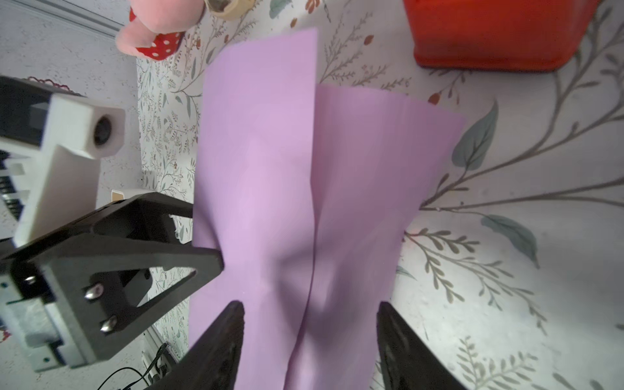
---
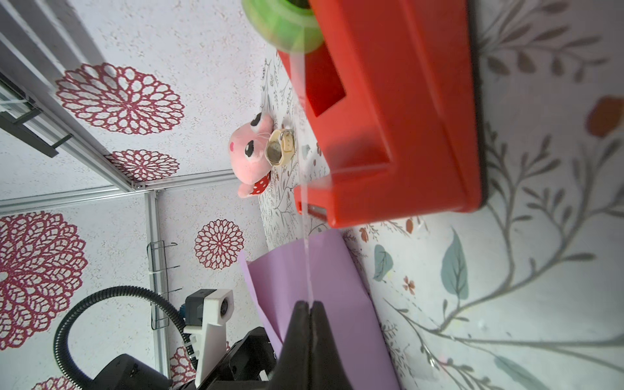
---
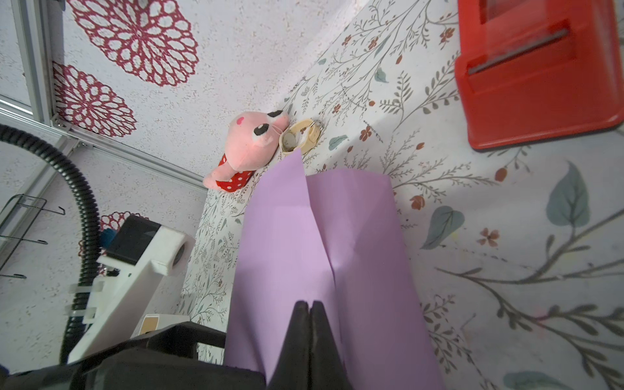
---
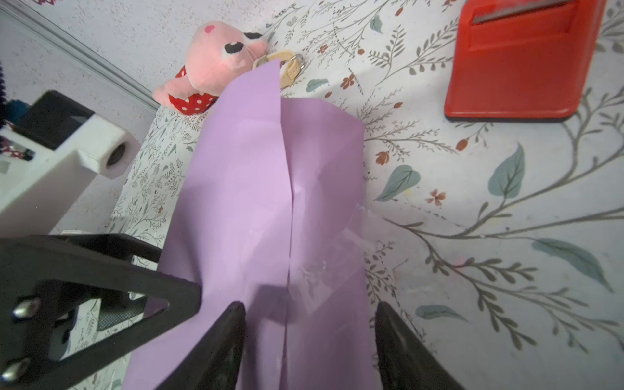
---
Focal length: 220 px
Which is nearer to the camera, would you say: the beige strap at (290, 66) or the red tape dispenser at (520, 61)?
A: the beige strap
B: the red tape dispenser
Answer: B
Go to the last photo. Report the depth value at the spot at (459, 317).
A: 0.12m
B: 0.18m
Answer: A
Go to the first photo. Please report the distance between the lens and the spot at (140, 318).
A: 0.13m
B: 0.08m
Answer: A
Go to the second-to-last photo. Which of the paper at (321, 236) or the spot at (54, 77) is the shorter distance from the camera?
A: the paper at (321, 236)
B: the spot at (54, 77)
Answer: A
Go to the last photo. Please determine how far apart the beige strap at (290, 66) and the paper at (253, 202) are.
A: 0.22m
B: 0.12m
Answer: A
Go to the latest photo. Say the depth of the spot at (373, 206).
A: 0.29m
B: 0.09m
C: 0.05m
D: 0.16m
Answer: D
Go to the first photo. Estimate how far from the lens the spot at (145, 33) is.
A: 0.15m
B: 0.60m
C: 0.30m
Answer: C
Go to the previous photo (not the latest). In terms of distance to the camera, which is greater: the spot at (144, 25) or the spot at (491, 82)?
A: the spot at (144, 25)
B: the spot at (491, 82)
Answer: A
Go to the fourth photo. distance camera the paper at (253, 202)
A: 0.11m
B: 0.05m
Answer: A
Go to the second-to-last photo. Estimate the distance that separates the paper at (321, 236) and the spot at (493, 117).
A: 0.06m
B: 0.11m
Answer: B
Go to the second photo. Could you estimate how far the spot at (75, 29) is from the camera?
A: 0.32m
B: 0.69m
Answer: A
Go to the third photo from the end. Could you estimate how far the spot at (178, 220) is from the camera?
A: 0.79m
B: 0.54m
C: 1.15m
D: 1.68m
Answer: A
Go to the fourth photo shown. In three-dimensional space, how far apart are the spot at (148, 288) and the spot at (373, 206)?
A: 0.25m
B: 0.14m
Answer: B
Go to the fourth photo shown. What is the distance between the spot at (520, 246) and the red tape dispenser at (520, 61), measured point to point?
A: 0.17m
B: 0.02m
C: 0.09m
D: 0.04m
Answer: C
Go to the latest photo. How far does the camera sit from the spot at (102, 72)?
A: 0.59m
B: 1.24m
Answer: A
